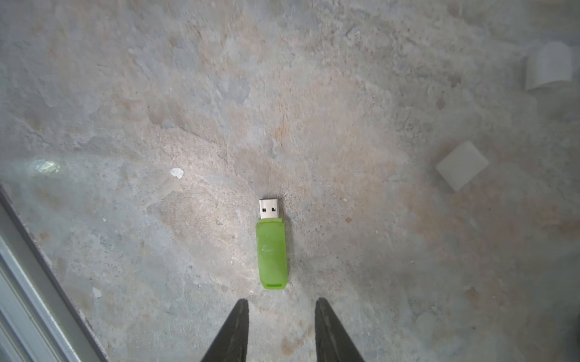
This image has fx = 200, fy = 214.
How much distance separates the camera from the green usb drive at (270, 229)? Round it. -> 13 cm
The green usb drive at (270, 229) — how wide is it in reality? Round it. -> 2 cm
